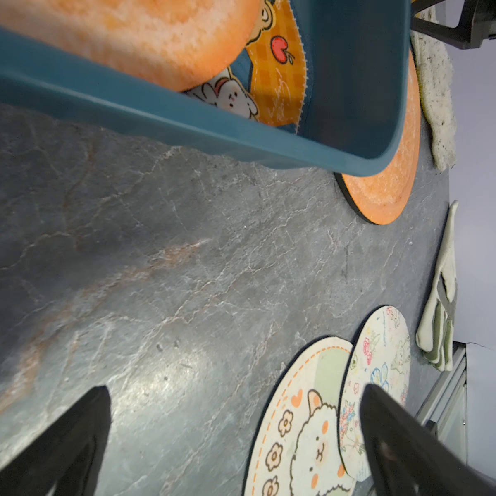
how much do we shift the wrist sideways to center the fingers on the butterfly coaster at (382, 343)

Right 17.5 cm

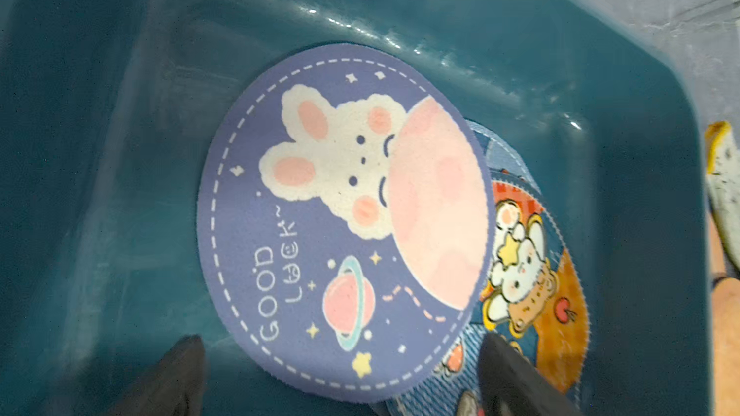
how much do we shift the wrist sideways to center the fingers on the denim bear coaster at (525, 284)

Right 13.1 cm

